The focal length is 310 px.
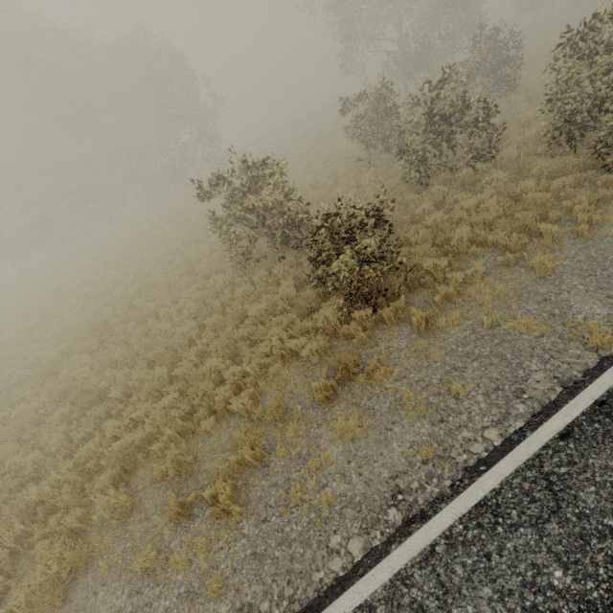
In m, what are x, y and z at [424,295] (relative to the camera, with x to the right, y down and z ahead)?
(2.70, -0.25, 6.99)

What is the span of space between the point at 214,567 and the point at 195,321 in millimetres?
6928

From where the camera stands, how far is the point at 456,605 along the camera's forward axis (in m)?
3.02

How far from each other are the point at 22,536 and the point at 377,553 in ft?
22.2

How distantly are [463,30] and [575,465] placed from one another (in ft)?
108

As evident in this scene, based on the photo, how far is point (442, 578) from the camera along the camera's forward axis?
3211mm

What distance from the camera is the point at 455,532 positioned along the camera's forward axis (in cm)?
348

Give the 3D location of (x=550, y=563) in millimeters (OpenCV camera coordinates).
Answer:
(2389, 2520, 3004)

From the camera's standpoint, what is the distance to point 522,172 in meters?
10.1

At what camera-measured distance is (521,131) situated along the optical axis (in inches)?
476

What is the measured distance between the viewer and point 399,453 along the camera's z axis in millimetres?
4508

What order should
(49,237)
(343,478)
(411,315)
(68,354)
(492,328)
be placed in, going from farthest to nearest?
(49,237) > (68,354) > (411,315) > (492,328) > (343,478)

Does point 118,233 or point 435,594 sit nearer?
point 435,594

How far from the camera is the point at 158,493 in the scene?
215 inches

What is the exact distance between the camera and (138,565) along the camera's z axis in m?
4.30

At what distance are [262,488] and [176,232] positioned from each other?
56.0ft

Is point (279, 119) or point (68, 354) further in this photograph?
point (279, 119)

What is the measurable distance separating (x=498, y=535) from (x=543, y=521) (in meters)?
0.49

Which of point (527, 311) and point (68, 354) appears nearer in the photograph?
point (527, 311)

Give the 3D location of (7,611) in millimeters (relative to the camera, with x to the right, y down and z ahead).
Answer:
(-4547, 4634, 4656)

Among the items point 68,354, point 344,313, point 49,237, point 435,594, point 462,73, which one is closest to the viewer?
point 435,594

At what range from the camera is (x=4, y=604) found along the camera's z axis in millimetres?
4918

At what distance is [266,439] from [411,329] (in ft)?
11.6
